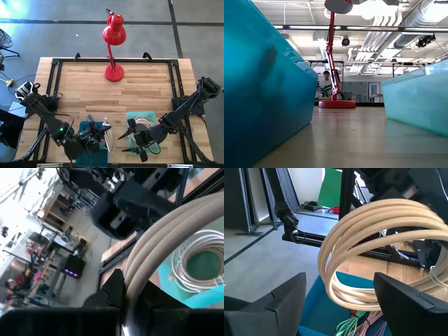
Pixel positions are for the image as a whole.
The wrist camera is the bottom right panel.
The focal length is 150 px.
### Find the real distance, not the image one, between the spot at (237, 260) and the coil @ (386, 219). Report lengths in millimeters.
2241 millimeters

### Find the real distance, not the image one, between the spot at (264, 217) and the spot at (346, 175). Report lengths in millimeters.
2947 millimeters

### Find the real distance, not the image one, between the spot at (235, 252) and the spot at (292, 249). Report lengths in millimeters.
820 millimeters

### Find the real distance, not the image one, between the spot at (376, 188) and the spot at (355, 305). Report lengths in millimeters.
140 millimeters

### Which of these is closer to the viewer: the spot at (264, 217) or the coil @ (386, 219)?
the coil @ (386, 219)

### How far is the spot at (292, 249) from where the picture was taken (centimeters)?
218 centimeters

